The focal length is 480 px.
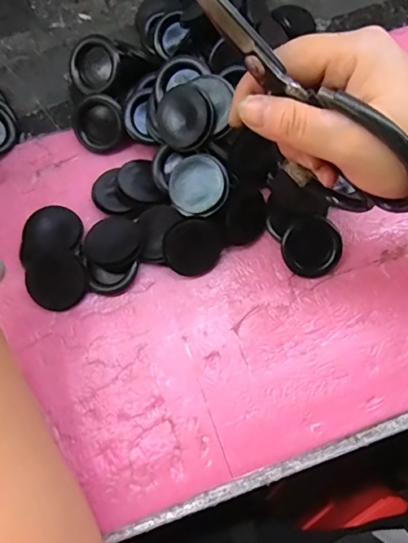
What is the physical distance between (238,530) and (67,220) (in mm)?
318

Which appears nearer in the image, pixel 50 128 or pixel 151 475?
pixel 151 475

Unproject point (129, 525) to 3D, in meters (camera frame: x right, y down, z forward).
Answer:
(-0.046, 0.159, 0.298)

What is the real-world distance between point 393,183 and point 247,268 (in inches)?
5.16

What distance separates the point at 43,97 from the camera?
390mm

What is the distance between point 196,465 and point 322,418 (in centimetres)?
8.7

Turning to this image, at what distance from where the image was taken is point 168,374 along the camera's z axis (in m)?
0.319

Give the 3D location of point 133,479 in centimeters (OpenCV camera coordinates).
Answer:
(-4.4, 13.1, 30.0)

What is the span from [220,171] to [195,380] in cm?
14.0

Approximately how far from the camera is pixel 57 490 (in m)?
0.267

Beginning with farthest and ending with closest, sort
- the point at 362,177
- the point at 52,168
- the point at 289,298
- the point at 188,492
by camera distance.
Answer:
1. the point at 52,168
2. the point at 289,298
3. the point at 188,492
4. the point at 362,177

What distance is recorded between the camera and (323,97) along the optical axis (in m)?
0.219

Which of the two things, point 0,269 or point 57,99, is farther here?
point 57,99

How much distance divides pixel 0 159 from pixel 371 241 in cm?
28.5

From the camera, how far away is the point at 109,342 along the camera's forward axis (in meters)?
0.327

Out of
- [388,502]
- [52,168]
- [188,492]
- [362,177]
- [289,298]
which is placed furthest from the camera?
[388,502]

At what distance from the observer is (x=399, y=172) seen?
22.6cm

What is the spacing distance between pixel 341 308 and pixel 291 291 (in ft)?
0.119

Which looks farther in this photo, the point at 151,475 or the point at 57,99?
the point at 57,99

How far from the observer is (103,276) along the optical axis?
337 millimetres

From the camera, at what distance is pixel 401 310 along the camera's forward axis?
12.88 inches

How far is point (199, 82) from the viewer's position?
12.50 inches

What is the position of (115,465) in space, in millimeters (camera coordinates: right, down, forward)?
(-56, 123, 303)
